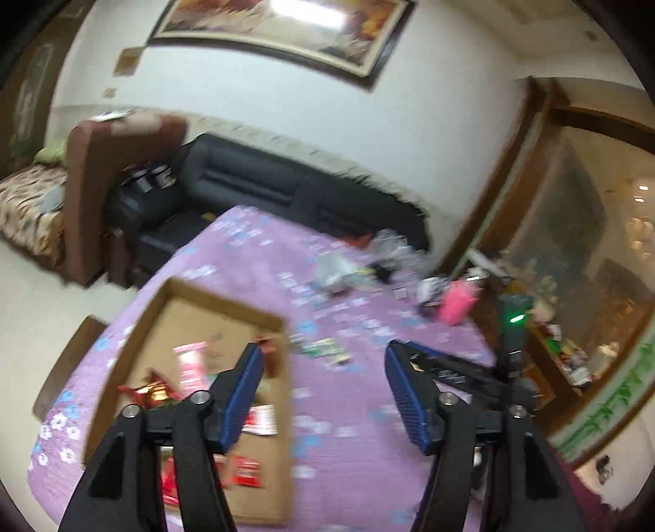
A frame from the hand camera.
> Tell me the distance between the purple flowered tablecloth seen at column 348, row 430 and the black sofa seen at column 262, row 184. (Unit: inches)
approximately 58.4 in
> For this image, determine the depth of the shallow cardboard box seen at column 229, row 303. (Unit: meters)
approximately 0.367 m
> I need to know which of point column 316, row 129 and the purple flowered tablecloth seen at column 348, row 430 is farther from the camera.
point column 316, row 129
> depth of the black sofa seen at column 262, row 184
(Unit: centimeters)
approximately 146.9 cm
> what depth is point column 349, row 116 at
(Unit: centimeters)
approximately 147.3 cm
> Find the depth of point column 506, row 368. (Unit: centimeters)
approximately 17.5 cm
